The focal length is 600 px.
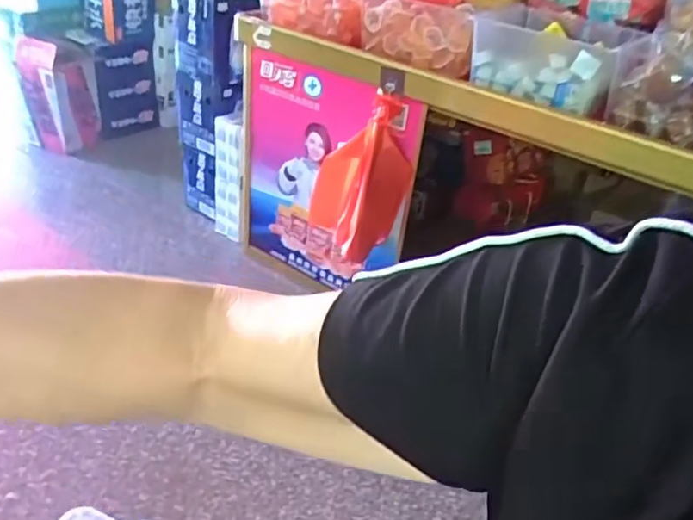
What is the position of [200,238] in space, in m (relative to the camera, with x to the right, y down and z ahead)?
(-0.526, -0.079, 2.157)

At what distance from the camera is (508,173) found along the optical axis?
2296mm

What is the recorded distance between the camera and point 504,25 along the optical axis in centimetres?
136.0

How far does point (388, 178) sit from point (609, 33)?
659 millimetres

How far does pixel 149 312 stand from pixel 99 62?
8.399 ft

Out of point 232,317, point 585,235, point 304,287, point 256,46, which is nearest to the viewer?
point 585,235

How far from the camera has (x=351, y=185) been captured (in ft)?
5.284

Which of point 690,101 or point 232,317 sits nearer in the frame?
point 232,317

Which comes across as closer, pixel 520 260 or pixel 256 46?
pixel 520 260

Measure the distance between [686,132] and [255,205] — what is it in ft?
4.248

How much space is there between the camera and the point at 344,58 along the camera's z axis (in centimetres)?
154.5

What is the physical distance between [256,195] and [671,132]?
1243 millimetres

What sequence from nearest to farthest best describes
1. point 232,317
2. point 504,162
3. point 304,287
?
point 232,317 < point 304,287 < point 504,162

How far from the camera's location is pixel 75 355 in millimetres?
296

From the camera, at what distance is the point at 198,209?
2281 millimetres

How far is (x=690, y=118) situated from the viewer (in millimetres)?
1165

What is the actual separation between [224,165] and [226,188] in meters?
0.076

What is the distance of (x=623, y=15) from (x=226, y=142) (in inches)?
47.19

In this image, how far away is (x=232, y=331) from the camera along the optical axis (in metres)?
0.319

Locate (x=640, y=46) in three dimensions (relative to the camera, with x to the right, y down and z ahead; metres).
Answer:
(0.631, -0.457, 1.295)

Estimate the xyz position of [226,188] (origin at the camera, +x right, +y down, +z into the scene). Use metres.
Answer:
(-0.403, -0.242, 2.023)

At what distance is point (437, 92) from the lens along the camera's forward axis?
1.374 metres

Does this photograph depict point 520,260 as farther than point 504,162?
No
